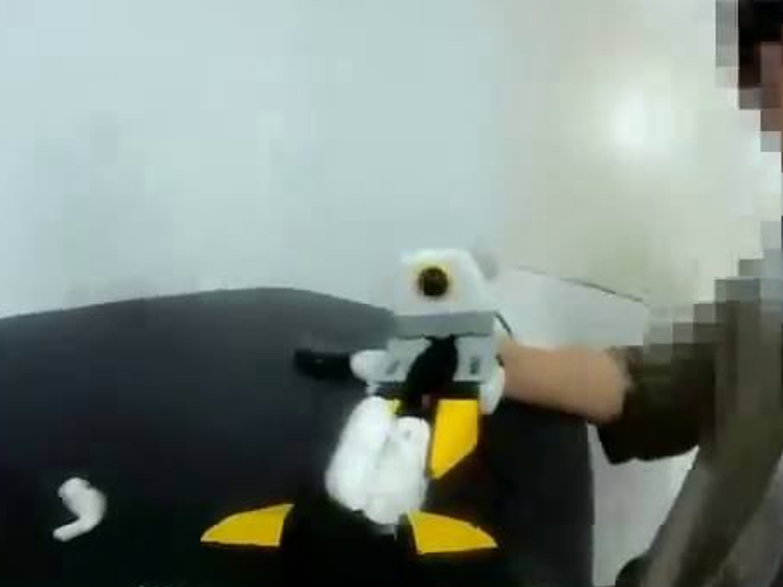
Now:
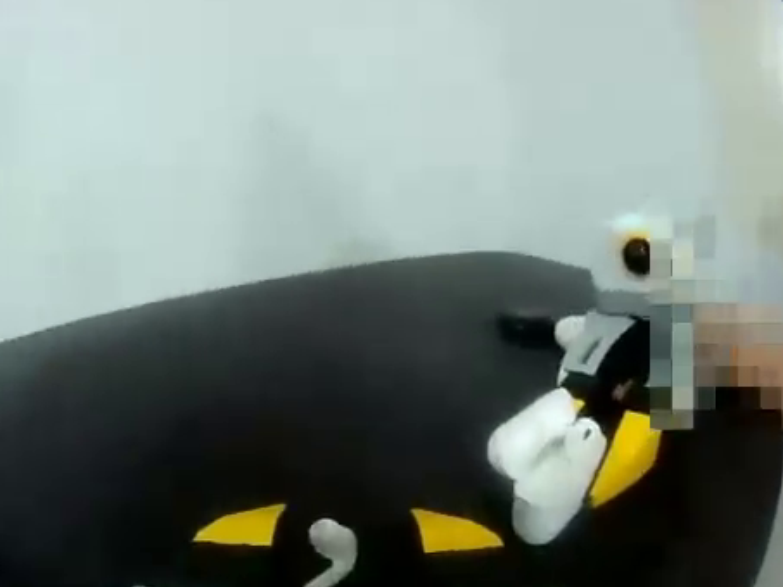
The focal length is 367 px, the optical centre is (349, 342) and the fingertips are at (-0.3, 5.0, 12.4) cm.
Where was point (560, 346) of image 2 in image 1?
[358, 377]
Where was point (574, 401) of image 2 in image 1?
[390, 403]
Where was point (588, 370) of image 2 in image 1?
[397, 378]
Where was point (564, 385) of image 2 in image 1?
[377, 394]
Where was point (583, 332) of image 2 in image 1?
[380, 359]
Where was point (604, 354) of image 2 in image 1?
[408, 368]
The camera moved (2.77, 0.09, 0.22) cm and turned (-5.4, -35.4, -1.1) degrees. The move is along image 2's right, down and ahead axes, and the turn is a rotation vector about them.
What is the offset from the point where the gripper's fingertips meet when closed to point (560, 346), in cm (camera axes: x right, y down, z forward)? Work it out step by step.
Match in image 1: (358, 377)
Lens distortion: too large to triangulate
Depth ~ 29.1 cm
Right of the camera ~ 19.0 cm
Down from the camera ~ 0.4 cm
Offset = (right, down, depth) - fingertips = (19.0, 0.4, 29.1) - (-0.3, 5.0, 12.4) = (19.3, -4.6, 16.7) cm
Between the fingers? no
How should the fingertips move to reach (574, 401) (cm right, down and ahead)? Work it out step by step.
Match in image 1: (390, 403)
Lens distortion: too large to triangulate
Depth ~ 15.2 cm
Right of the camera ~ 10.9 cm
Down from the camera ~ 2.9 cm
Offset = (right, down, depth) - fingertips = (10.9, 2.9, 15.2) - (-0.3, 5.0, 12.4) = (11.2, -2.1, 2.8) cm
Between the fingers? no
